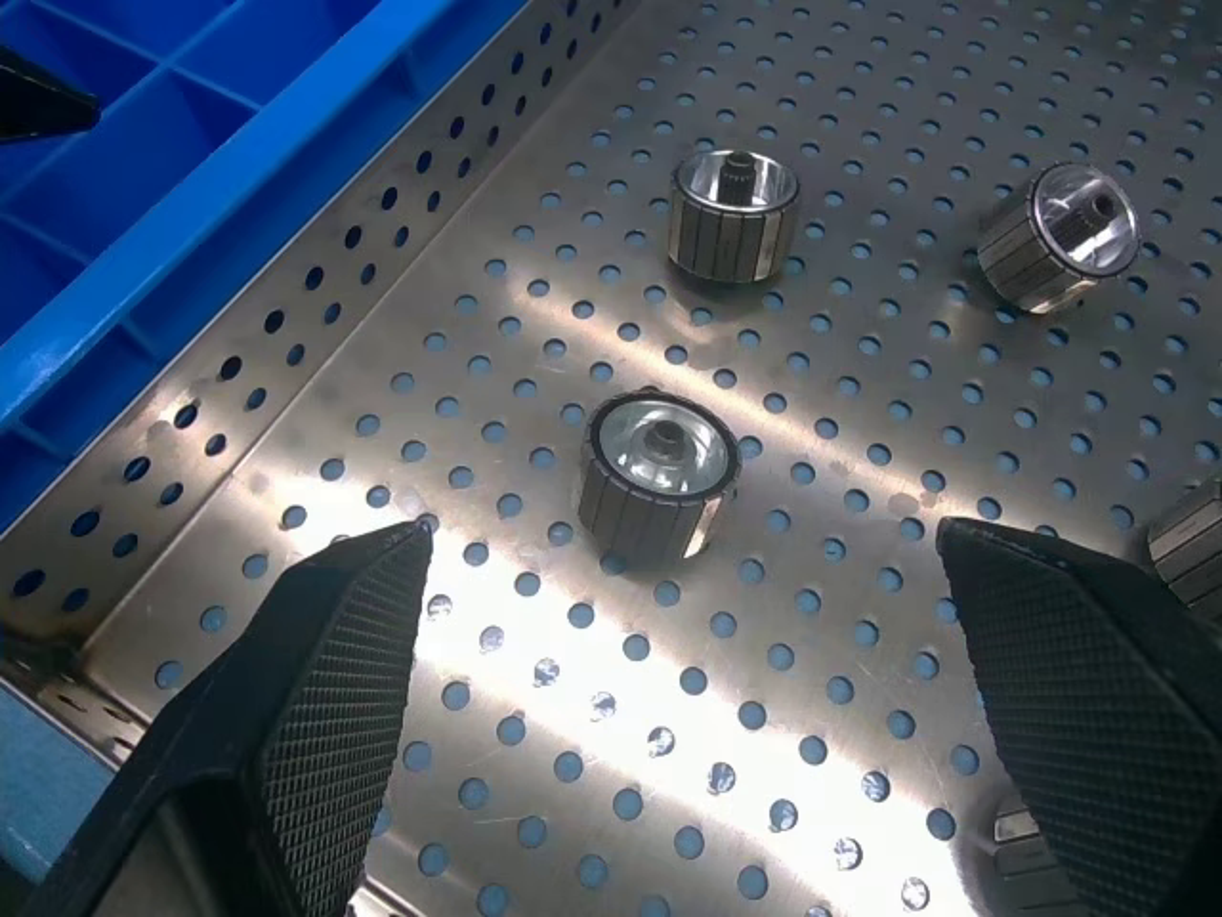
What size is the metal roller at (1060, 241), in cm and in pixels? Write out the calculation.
Real span ≈ 3.6 cm
Edges: (1022, 188), (1091, 285)
Apparent span = sqrt((1091 - 1022)^2 + (285 - 188)^2) = 119 px
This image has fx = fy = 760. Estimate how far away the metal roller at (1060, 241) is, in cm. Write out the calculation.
Distance from the camera = focal length * real span / apparent span = 760 * 3.6 / 119 = 23.0 cm
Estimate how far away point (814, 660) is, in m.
0.193
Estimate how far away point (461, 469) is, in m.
0.215
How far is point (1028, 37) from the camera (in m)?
0.309
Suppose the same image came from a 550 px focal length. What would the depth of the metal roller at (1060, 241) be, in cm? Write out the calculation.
Distance from the camera = focal length * real span / apparent span = 550 * 3.6 / 119 = 16.6 cm
